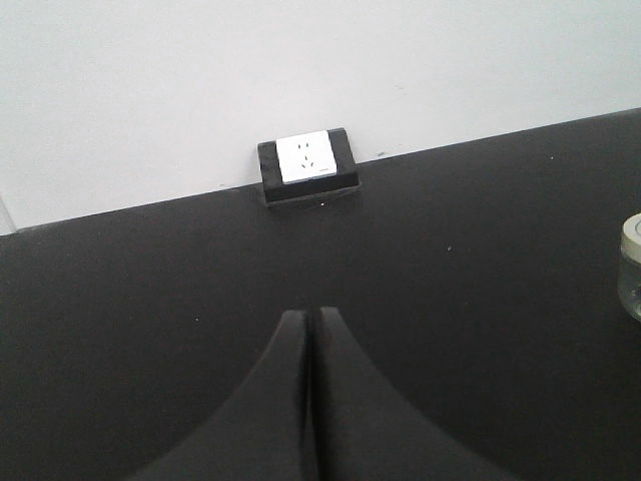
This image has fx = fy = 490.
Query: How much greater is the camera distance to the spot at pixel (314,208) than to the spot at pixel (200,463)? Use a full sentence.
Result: With the spot at pixel (200,463) set to zero depth, the spot at pixel (314,208) sits at 651 millimeters.
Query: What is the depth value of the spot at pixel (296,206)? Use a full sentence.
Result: The distance from the camera to the spot at pixel (296,206) is 722 millimeters.
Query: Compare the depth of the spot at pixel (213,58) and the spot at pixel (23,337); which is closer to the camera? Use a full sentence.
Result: Comparing how far the spot at pixel (213,58) and the spot at pixel (23,337) are from the camera, the nearer is the spot at pixel (23,337).
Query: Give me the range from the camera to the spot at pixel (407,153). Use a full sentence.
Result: The distance from the camera to the spot at pixel (407,153) is 834 millimeters.
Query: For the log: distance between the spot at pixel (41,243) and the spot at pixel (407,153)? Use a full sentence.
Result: The estimated distance from the spot at pixel (407,153) to the spot at pixel (41,243) is 600 millimeters.
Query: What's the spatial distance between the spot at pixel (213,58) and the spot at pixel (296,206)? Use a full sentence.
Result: The distance of the spot at pixel (213,58) from the spot at pixel (296,206) is about 253 millimeters.
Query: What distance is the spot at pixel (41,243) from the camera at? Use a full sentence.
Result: The distance from the camera to the spot at pixel (41,243) is 757 millimeters.
